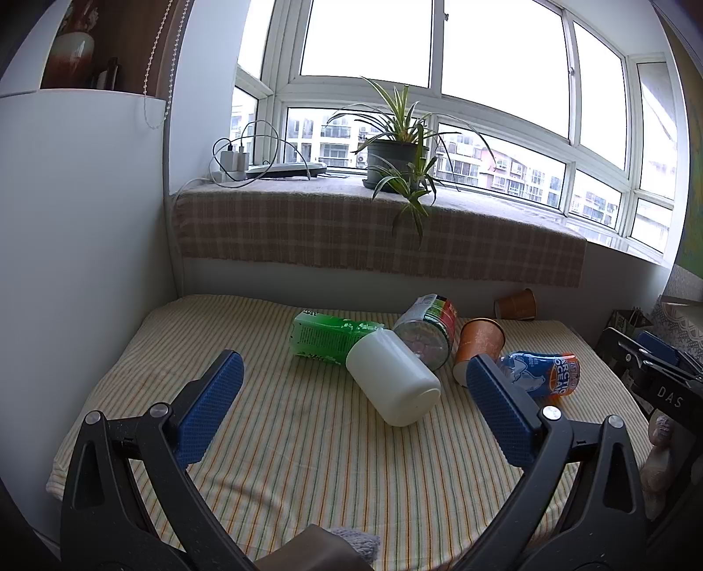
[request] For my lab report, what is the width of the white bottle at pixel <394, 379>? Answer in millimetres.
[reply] 68
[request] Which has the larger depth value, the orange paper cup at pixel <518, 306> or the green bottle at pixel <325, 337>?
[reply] orange paper cup
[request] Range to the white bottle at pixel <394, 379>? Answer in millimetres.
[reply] 252
